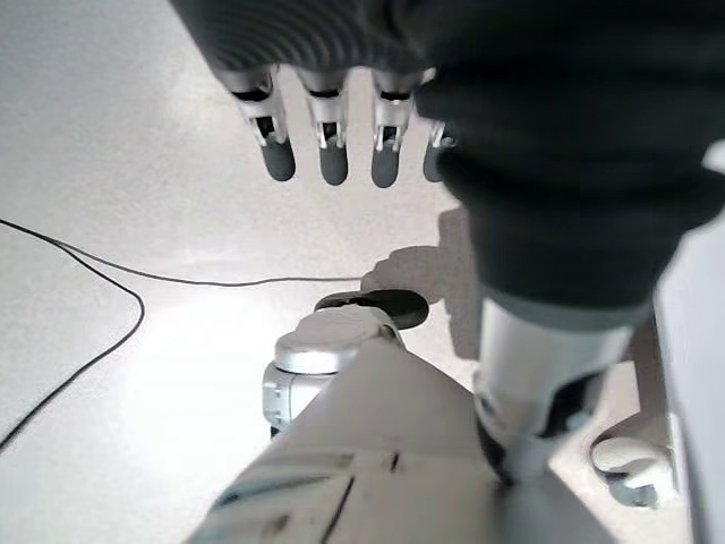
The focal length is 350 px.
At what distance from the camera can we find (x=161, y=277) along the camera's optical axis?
633 millimetres

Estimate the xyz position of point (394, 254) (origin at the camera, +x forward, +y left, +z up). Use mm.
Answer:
(642, -74, 76)

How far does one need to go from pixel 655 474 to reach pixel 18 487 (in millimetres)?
1051

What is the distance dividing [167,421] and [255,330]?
21.6 cm

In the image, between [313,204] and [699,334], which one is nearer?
[699,334]

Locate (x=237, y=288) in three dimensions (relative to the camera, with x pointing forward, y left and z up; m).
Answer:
(0.633, 0.213, 0.013)

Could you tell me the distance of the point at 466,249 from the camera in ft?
2.108

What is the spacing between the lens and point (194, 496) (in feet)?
1.979

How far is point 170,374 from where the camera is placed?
0.618 meters

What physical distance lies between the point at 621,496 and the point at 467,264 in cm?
45.7

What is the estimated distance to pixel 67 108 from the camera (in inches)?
25.95

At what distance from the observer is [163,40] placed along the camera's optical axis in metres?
0.667

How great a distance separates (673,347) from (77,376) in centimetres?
96.5

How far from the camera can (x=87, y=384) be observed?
61.9 cm

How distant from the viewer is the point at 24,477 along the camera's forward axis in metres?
0.617

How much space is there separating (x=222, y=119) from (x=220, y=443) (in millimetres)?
585

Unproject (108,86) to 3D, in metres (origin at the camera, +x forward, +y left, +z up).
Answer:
(0.662, 0.458, 0.386)

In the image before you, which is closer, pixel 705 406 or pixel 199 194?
pixel 705 406

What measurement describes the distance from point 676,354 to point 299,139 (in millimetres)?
702

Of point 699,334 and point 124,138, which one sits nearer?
point 699,334

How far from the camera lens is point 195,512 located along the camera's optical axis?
602 millimetres
